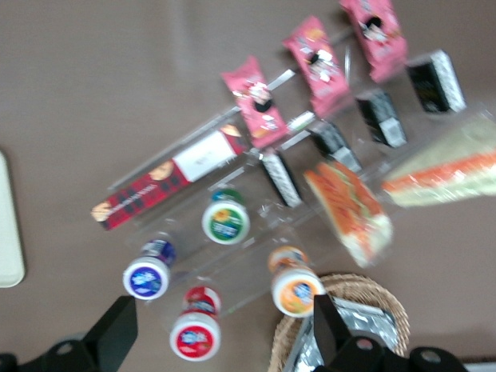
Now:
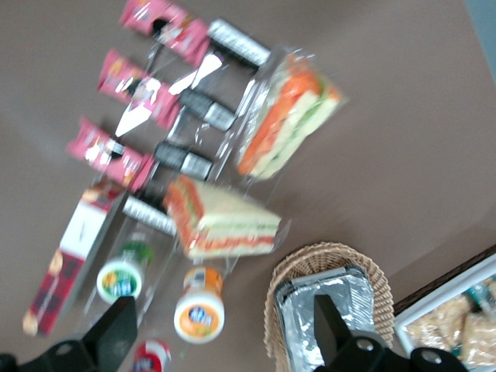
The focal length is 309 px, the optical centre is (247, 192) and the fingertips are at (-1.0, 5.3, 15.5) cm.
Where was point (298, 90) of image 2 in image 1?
out of view
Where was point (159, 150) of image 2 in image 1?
[327, 128]
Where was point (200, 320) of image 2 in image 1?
[301, 297]
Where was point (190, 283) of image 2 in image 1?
[293, 260]
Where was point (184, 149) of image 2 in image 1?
[344, 140]
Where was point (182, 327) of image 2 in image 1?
[281, 295]
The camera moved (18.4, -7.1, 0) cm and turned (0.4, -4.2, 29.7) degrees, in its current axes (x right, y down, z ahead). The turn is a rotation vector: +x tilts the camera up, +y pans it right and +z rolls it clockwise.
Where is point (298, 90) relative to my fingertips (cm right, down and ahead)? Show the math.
In image 1: out of view, so can't triangulate
Depth ≈ 27.1 cm
Right of the camera = (x − centre x) × depth / focal length = (298 − 247) × 27.1 / 309 = 4.5 cm
Down from the camera = (y − centre y) × depth / focal length = (90 − 192) × 27.1 / 309 = -8.9 cm
Offset = (right, down, depth) − fingertips = (4.5, -8.9, 27.1) − (-1.0, 5.3, 15.5) = (5.5, -14.2, 11.6) cm
Between the fingers? no
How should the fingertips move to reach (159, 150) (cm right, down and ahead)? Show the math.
In image 1: (327, 128)
Lens distortion: small
Without the rotation = (327, 128) rotated by (-0.4, 4.2, -29.7) degrees = (308, 92)
Parallax in x = 308 − 159 = 149 px
Pixels from centre = 308 − 247 = 61 px
Depth = (focal length × move right − pixels from centre × move ahead) / parallax = (309 × 18.4 − 61 × 0) / 149 = (5685.6 − 0) / 149 = 5685.6 / 149 = 38.2 cm
Right of the camera = (x − centre x) × depth / focal length = (159 − 247) × 38.2 / 309 = -10.9 cm
Down from the camera = (y − centre y) × depth / focal length = (150 − 192) × 38.2 / 309 = -5.2 cm
Offset = (right, down, depth) − fingertips = (-10.9, -5.2, 38.2) − (-1.0, 5.3, 15.5) = (-9.9, -10.5, 22.7) cm
Between the fingers? no
